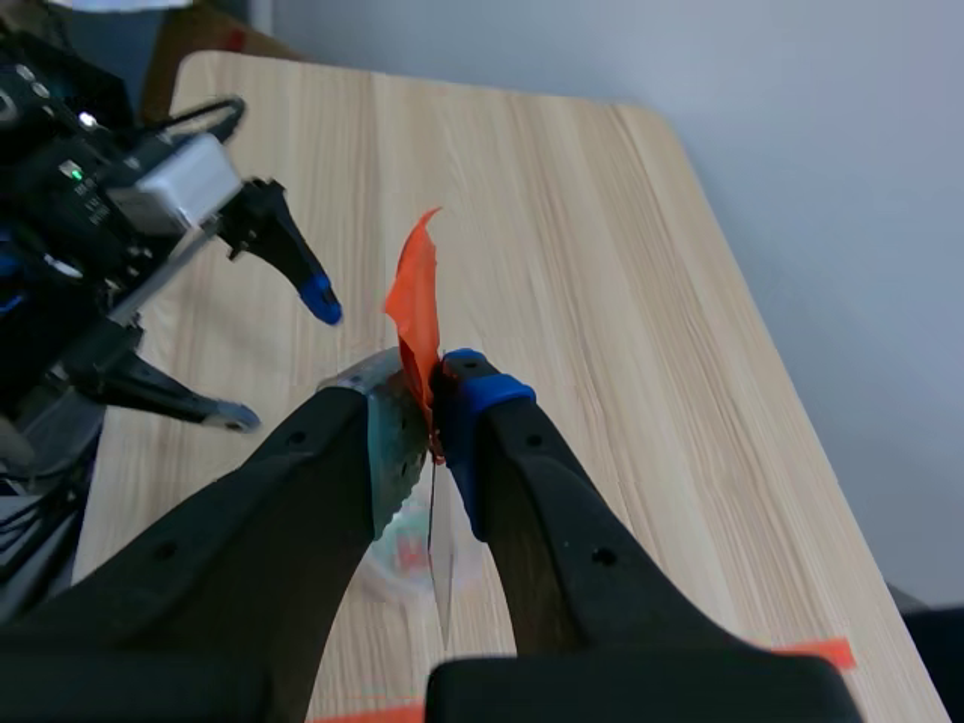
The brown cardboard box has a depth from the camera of 35 inches.
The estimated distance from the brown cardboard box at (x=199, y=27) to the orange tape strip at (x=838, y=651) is 44 inches.
